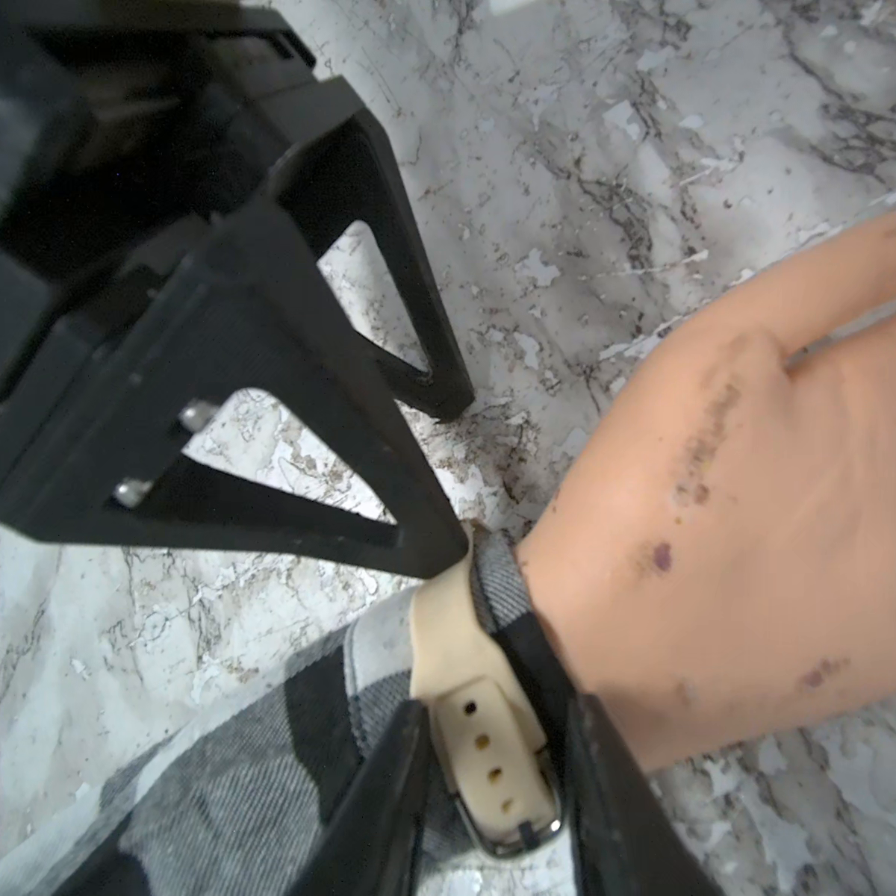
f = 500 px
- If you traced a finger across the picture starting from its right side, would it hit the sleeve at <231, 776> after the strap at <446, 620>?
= yes
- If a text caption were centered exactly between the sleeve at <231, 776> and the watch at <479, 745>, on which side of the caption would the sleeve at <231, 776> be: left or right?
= left
